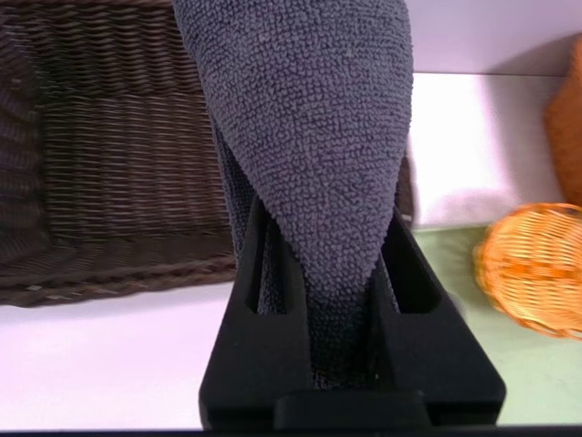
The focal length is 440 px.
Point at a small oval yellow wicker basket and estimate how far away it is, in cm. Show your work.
Position in the image: (567, 275)
Edge pixels: (569, 204), (569, 337)
Apparent size = 337 - 204 = 133 px
Real size ≈ 11.8 cm
Distance = focal length · real size / apparent size = 440 · 11.8 / 133 = 39.0 cm
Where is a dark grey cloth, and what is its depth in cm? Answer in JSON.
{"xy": [291, 15], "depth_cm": 9.2}
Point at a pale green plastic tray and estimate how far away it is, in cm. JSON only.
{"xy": [576, 381], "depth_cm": 40.2}
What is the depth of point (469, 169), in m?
0.444
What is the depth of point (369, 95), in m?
0.094
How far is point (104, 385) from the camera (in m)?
0.324
